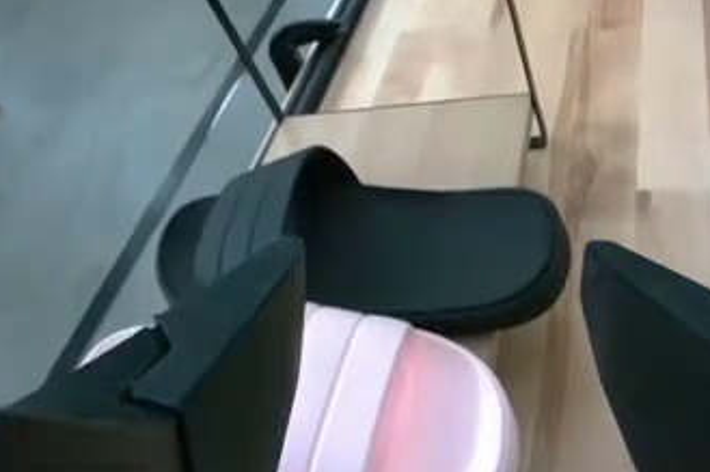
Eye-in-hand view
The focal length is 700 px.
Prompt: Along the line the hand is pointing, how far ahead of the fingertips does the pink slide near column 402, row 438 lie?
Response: Approximately 14.5cm.

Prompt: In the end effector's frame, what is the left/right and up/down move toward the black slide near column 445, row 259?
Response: Right 2.2cm / down 12.5cm.

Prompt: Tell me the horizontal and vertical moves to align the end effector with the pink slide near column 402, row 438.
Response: Left 0.2cm / down 16.7cm.

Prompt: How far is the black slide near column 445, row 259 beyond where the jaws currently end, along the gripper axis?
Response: Approximately 22.7cm.

